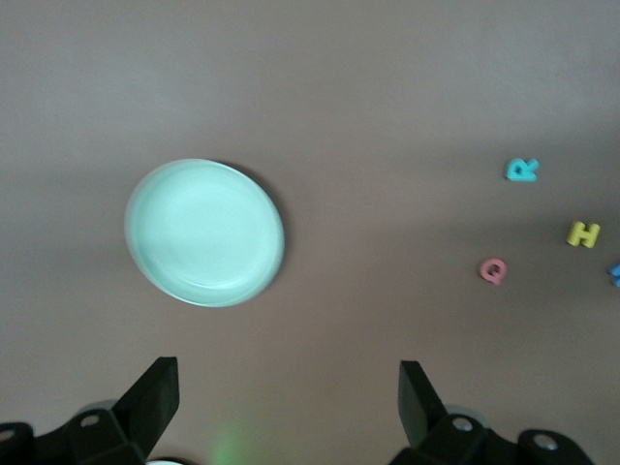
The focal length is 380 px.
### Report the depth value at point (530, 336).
approx. 21.6 in

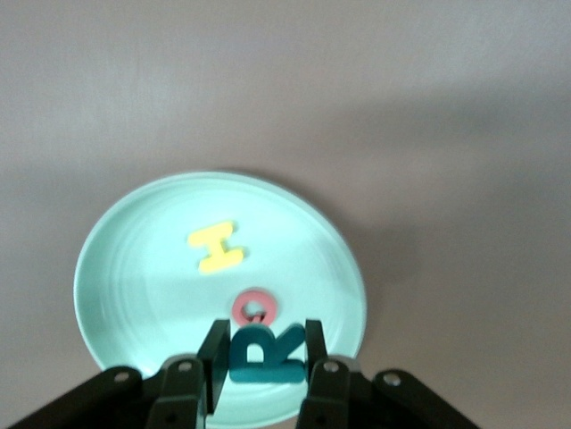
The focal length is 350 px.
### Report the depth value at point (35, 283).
approx. 10.3 in

